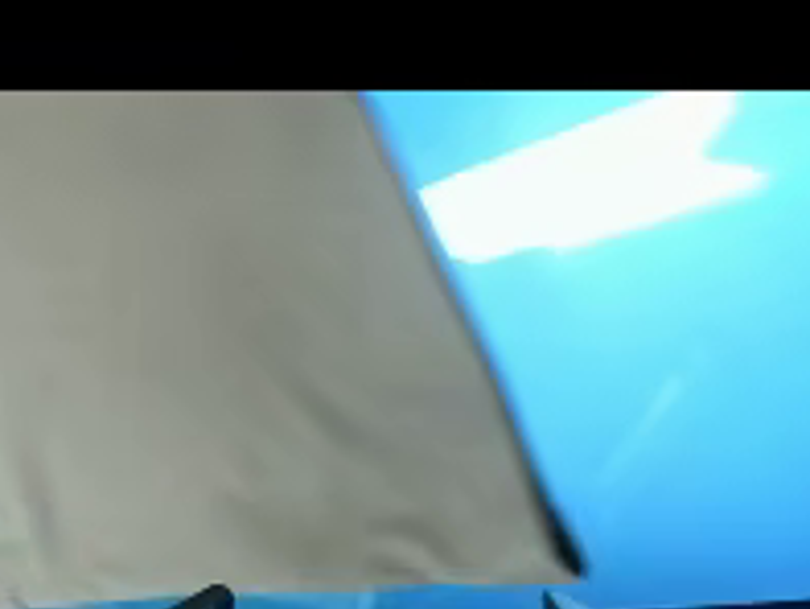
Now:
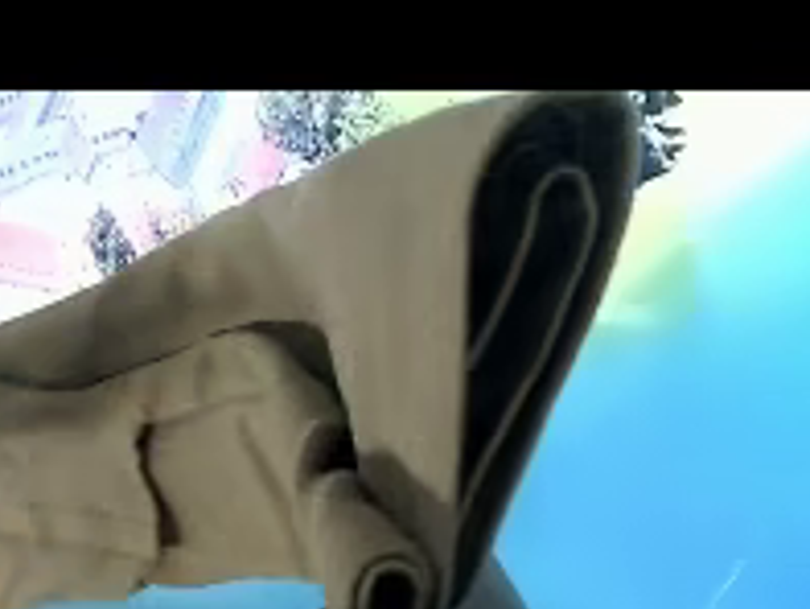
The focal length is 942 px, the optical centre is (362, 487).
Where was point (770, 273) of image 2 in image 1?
out of view
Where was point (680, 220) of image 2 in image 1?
out of view
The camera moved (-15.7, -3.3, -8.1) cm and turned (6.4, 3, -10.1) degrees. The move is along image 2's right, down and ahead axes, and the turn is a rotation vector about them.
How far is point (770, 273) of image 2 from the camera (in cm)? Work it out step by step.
Match in image 1: out of view, so can't triangulate
Depth by eye ≈ 31.8 cm
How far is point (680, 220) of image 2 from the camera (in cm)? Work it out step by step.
Match in image 1: out of view, so can't triangulate
Depth by eye ≈ 32.8 cm
